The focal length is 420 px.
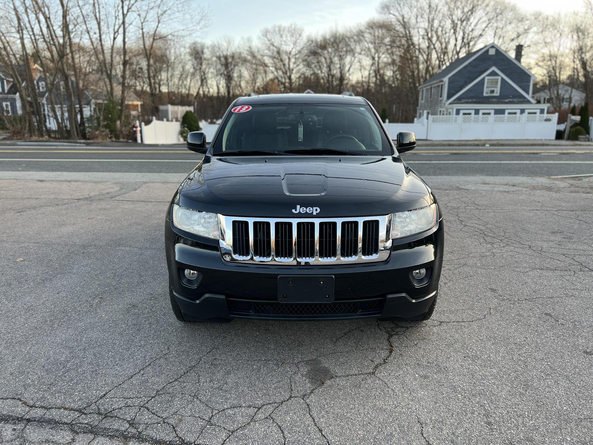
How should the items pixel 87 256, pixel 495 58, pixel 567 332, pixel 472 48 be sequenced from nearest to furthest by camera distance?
pixel 567 332 → pixel 87 256 → pixel 495 58 → pixel 472 48

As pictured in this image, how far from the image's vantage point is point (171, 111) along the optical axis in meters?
36.2

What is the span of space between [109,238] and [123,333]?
104 inches

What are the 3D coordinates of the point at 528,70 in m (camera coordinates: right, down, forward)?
(20.83, -13.69, 38.09)

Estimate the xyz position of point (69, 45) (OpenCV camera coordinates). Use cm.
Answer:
(-1376, -1072, 2573)

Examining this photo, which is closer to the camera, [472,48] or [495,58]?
[495,58]

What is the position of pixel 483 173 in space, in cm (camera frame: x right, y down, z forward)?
(486, -128, 1103)

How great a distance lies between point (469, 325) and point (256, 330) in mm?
1584

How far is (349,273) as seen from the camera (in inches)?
96.8

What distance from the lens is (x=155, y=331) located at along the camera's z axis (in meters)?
3.08

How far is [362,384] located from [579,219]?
17.7ft

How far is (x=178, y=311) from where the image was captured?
2.84m

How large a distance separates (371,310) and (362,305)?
6cm

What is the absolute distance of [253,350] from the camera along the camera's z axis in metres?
2.84

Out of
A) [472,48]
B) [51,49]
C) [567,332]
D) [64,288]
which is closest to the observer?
[567,332]

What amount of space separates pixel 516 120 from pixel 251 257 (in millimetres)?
28957

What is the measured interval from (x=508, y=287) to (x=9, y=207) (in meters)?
7.42

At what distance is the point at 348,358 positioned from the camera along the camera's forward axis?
2.76m

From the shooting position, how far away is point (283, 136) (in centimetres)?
390

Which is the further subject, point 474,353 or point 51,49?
point 51,49

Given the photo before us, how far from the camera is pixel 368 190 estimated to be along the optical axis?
2.70m

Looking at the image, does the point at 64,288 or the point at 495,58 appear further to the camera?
the point at 495,58

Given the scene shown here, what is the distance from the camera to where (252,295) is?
2512 mm
